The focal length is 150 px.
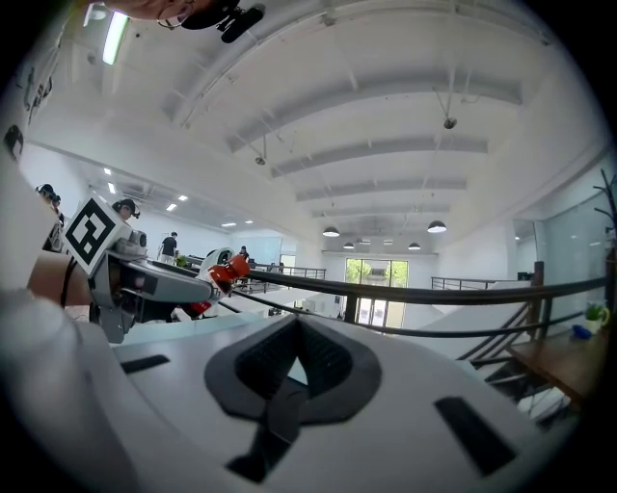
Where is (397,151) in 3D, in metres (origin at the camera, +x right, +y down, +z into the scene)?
(2.024, -2.046, 2.530)

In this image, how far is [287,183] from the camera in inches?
180.51

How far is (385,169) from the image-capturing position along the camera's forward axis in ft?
11.113

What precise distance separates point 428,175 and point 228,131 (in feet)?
16.647

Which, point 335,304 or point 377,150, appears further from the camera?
point 335,304

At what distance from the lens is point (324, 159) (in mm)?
3276

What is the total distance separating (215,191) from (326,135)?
2.839 m

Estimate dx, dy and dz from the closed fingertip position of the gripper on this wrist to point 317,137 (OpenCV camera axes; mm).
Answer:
(291, -2391, 2607)

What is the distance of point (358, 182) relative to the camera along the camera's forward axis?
4.168 metres

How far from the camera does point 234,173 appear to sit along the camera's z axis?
3392 mm

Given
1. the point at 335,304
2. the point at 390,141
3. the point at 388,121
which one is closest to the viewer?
the point at 388,121

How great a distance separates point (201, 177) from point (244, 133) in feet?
4.552

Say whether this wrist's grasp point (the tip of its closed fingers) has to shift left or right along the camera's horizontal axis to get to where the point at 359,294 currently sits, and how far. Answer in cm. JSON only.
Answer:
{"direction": "right", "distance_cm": 30.4}

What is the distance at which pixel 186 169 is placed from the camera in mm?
2444

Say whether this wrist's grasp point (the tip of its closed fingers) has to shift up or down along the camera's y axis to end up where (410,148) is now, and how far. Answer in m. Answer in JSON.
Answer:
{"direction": "up", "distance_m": 2.150}

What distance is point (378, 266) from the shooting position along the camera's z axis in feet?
19.847

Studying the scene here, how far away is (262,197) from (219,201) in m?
1.363

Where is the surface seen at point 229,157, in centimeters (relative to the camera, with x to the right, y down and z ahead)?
(-179.0, -212.6, 297.7)

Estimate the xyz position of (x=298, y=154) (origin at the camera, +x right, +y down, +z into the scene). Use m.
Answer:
(-0.151, -2.279, 3.298)

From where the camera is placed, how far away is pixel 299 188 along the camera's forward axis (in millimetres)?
4856

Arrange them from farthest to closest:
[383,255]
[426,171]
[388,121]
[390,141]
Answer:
1. [383,255]
2. [426,171]
3. [390,141]
4. [388,121]

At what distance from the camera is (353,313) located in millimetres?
768

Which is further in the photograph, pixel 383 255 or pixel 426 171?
pixel 383 255

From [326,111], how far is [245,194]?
2868 millimetres

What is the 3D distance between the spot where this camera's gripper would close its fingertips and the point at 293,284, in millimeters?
879

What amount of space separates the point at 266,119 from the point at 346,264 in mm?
5972

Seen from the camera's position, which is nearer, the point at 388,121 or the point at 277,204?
the point at 388,121
